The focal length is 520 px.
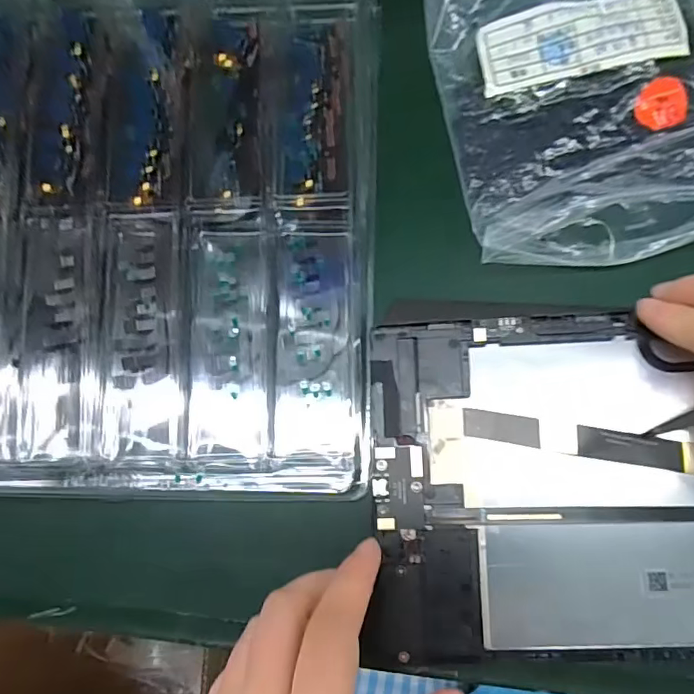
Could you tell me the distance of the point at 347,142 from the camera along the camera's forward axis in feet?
0.95

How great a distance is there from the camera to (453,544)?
205mm

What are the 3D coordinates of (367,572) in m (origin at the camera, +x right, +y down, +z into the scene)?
(0.008, 0.082, 0.174)

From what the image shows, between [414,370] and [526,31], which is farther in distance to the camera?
[526,31]

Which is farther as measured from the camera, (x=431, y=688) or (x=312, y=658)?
(x=431, y=688)

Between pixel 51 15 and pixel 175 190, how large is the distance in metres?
0.11

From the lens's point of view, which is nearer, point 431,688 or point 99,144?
point 99,144

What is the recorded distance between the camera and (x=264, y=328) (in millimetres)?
254

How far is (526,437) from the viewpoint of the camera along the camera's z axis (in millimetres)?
214

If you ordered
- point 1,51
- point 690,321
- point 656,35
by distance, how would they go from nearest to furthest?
point 690,321 → point 656,35 → point 1,51

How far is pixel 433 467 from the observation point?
21.6 cm

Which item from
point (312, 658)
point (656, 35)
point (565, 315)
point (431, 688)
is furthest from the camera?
point (431, 688)

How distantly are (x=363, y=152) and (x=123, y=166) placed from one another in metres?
0.12

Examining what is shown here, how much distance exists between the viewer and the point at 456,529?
0.21 metres

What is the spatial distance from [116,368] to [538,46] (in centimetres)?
25.8

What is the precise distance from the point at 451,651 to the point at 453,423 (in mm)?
97

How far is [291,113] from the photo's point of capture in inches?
11.60

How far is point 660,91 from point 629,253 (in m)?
0.08

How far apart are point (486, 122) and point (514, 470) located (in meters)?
0.17

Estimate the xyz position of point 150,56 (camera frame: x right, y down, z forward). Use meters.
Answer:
(-0.097, -0.140, 0.305)

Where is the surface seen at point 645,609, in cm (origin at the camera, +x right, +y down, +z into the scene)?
(12.5, 11.0, 18.8)

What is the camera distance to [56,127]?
0.974ft

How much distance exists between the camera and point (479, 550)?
20.3 cm
